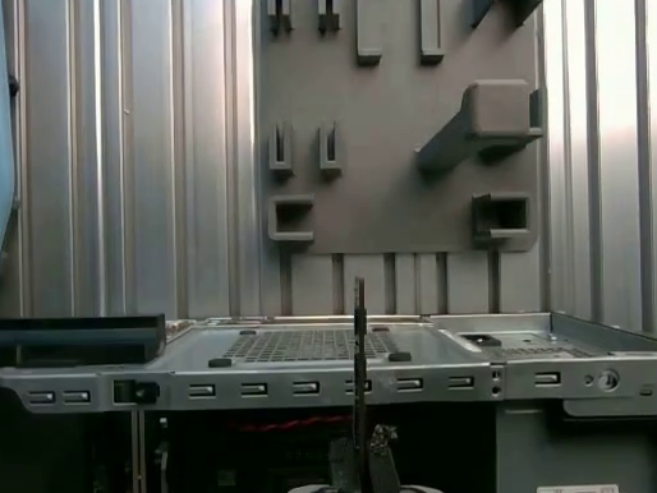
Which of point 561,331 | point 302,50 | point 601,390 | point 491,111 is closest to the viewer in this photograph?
point 601,390

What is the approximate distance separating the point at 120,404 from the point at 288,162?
0.198 metres

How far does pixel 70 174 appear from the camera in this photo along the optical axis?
1.249 feet

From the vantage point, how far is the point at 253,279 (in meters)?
0.380

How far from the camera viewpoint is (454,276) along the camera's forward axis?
382 millimetres

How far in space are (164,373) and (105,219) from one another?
208 mm

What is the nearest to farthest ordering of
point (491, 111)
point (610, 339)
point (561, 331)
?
1. point (491, 111)
2. point (610, 339)
3. point (561, 331)

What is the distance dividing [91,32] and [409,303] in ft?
1.034

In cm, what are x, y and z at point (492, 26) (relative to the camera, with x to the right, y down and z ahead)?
(12.3, -16.5, 37.9)

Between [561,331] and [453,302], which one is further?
[453,302]

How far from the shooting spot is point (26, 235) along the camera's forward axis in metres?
0.380

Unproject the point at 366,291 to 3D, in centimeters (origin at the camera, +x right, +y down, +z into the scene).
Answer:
(2.8, 3.4, 38.1)

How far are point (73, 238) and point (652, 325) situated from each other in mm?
444

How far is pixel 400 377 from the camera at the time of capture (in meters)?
0.214

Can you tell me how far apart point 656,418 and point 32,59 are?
17.96 inches

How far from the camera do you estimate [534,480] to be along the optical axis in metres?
0.229

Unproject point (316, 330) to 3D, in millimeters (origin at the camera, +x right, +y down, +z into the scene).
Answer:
(-8, 53, 318)

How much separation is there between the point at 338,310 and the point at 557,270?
0.169m

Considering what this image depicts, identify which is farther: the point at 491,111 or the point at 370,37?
the point at 370,37

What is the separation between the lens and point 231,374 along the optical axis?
0.213 metres

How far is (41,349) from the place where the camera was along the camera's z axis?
23.3cm

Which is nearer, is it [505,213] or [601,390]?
[601,390]

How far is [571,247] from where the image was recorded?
15.05 inches
